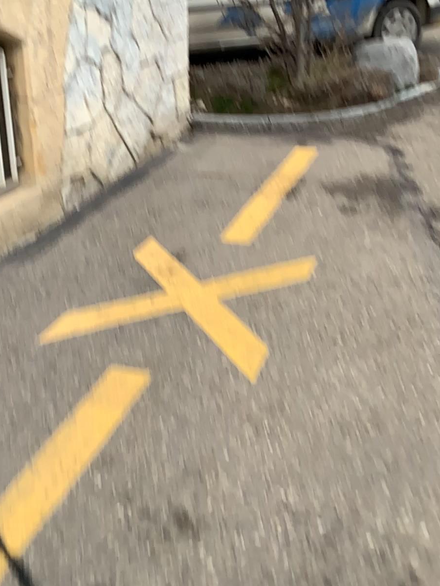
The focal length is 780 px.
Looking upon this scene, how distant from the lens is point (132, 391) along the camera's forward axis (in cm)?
253

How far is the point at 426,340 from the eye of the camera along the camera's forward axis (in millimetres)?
2851

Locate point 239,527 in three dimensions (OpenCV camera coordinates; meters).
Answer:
(0.05, 0.58, 1.98)

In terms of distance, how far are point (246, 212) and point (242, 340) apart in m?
1.51

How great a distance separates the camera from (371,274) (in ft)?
11.1

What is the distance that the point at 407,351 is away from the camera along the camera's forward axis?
278cm

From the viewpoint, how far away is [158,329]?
288 centimetres

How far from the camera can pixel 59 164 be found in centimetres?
380

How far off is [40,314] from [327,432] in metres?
1.24

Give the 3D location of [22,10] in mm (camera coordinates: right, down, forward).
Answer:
(-868, -1240, 3304)

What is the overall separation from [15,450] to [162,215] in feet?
6.58

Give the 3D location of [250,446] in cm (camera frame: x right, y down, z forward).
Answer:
(9, 44, 228)

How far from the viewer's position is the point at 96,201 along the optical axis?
167 inches

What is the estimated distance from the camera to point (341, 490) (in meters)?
2.11

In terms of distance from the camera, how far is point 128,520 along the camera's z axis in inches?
78.8
